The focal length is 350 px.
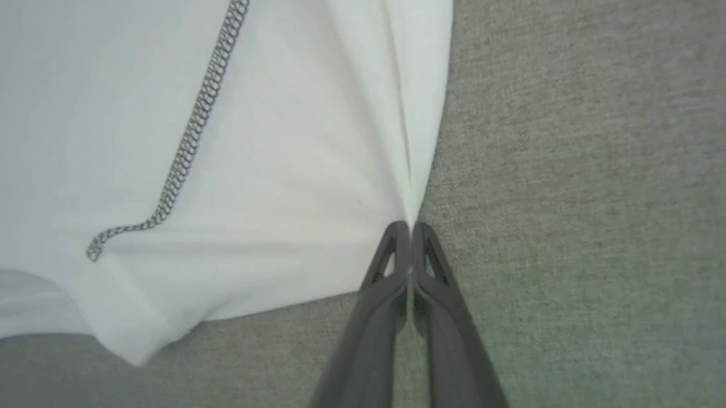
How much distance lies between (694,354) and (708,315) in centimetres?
1.3

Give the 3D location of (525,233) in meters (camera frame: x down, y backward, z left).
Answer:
(0.010, -0.107, -0.052)

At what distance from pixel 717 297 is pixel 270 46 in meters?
0.163

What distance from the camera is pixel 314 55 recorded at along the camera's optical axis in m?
0.117

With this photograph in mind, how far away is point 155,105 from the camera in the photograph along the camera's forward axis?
137mm

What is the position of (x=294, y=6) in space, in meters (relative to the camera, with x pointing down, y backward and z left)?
(-0.065, -0.114, 0.022)

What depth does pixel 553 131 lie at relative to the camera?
0.329 ft

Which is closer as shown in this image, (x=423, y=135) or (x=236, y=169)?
(x=423, y=135)

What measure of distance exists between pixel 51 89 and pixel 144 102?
4.8 cm

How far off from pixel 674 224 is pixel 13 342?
30.0 cm

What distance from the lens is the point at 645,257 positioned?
9.7 cm

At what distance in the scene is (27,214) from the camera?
167 mm

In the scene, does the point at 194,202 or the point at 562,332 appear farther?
the point at 194,202

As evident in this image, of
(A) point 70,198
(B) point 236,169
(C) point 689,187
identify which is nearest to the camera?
(C) point 689,187

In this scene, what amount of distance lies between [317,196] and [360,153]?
22 millimetres

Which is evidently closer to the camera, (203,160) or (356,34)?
(356,34)

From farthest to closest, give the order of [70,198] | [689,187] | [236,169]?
[70,198] > [236,169] > [689,187]

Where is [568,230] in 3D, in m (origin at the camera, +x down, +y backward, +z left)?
(0.008, -0.103, -0.064)

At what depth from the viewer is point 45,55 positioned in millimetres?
146

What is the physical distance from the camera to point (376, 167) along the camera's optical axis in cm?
11.4

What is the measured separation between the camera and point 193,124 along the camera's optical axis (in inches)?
5.30

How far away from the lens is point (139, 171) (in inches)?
5.75

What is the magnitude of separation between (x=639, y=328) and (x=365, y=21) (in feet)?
0.423
